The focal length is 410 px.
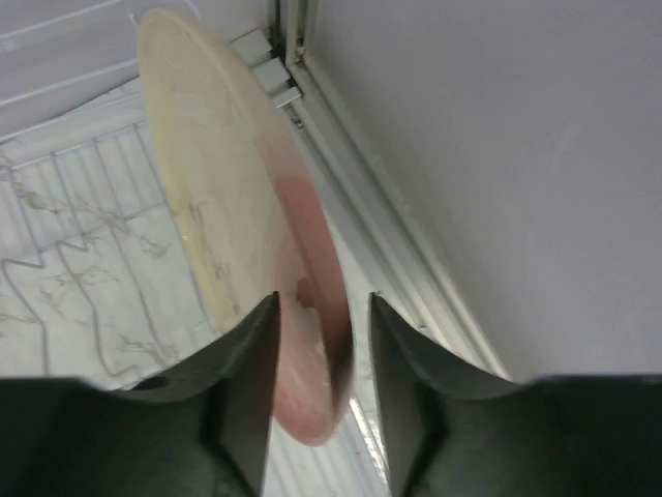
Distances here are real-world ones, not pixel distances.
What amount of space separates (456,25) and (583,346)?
0.197 metres

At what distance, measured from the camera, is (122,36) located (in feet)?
0.897

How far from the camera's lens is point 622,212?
17.0 centimetres

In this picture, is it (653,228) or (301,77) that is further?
(301,77)

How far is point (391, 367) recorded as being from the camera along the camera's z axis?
0.095 m

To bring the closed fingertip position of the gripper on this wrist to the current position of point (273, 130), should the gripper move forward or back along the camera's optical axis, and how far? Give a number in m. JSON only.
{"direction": "back", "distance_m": 0.029}

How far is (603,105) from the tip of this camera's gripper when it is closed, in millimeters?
130

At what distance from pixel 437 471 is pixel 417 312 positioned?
281 mm

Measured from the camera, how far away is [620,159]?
0.157 metres

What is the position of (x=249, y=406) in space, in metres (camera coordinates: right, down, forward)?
(-0.018, 0.035, 0.089)

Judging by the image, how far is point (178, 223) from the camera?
0.284m

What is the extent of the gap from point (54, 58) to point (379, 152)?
24.1 cm

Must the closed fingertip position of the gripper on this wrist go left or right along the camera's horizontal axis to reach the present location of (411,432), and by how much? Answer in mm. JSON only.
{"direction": "right", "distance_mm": 17}

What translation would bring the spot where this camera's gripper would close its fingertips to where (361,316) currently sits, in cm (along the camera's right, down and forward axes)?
(2.8, 3.3, 17.9)

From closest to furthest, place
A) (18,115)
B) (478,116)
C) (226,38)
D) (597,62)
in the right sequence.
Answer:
(597,62), (478,116), (18,115), (226,38)

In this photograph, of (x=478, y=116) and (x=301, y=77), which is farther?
(x=301, y=77)

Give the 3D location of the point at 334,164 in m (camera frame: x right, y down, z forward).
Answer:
(0.005, -0.073, 0.348)

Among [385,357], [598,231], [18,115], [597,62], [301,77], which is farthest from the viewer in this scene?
[301,77]

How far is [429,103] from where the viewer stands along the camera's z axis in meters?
0.250

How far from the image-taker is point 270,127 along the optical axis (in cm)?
12.0

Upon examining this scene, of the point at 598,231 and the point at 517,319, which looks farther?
the point at 517,319

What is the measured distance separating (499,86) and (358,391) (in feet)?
0.765

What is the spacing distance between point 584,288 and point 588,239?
34 mm

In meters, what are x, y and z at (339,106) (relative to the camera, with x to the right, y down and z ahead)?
(0.009, -0.126, 0.356)

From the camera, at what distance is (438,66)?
22.5 centimetres

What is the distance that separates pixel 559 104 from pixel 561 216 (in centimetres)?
6.0

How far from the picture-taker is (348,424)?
0.313 metres
